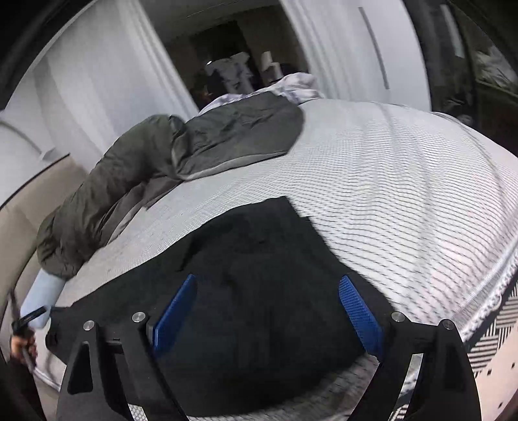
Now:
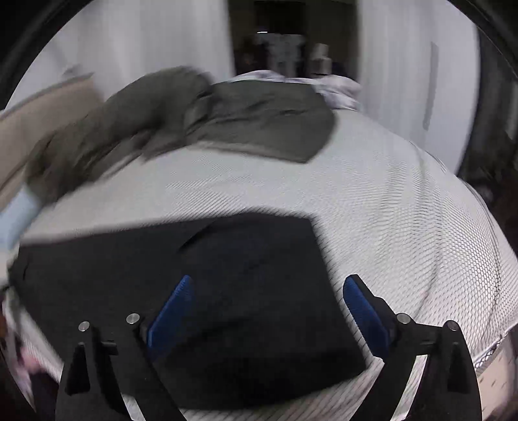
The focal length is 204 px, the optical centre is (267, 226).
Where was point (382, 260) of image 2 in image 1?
[376, 194]
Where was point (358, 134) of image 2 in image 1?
[324, 115]
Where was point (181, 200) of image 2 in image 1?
[192, 222]
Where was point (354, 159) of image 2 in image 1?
[327, 135]
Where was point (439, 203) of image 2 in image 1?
[412, 136]
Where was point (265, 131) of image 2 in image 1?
[244, 143]
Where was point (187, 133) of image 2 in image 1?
[177, 171]
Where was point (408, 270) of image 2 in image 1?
[402, 193]
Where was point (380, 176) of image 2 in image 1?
[353, 138]
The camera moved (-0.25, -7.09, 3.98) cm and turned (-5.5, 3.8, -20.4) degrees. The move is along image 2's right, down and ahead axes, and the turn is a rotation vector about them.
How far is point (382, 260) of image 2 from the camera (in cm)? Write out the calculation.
In image 1: (376, 194)
Lens distortion: too large to triangulate
Depth by eye ≈ 27.4 cm
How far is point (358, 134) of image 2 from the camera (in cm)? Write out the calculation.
In image 1: (324, 115)
Lens distortion: too large to triangulate
Depth by eye ≈ 66.0 cm
